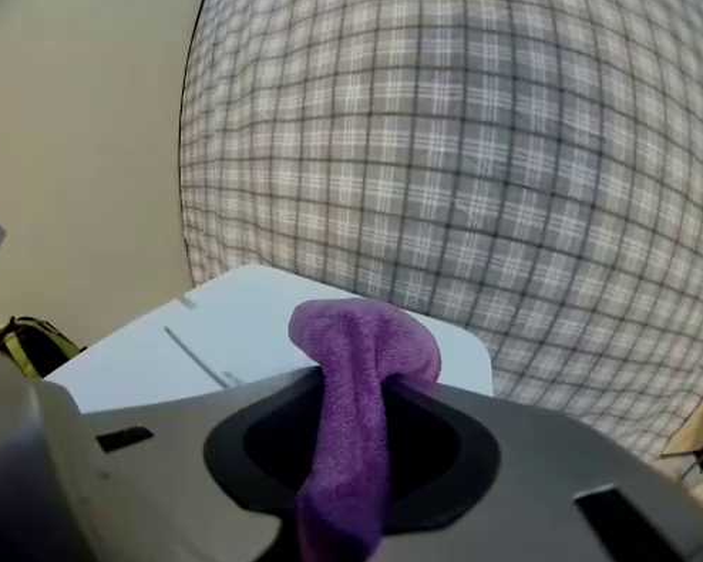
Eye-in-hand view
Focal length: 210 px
Looking at this photo, what's the depth of point <174, 187>?
Answer:
69.2cm.
If you stretched a string from the white toilet @ <199, 347> straight to the checked wall @ <477, 120>, how long would it be?
Answer:
47.0cm.
How far is point <178, 226> away from the purple cloth @ <366, 336>?
Answer:
102.5cm.
Is the camera closer to the white toilet @ <199, 347> than to point <178, 226>? Return a boolean.
Answer:
True
